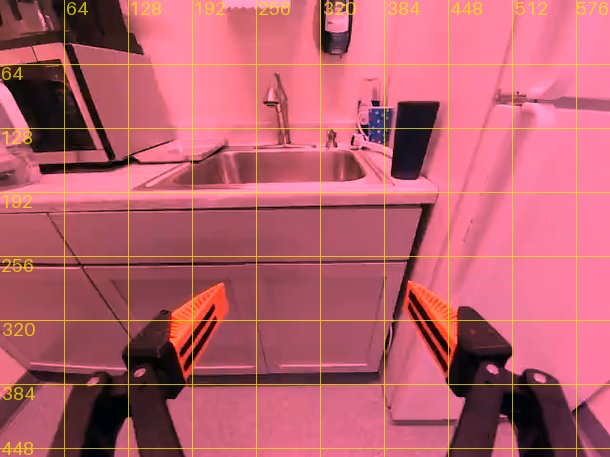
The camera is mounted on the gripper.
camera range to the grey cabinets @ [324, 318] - 73 centimetres
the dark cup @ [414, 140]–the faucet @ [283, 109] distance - 53 centimetres
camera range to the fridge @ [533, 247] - 43 centimetres
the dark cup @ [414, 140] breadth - 8 centimetres
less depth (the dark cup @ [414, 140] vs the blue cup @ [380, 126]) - the dark cup
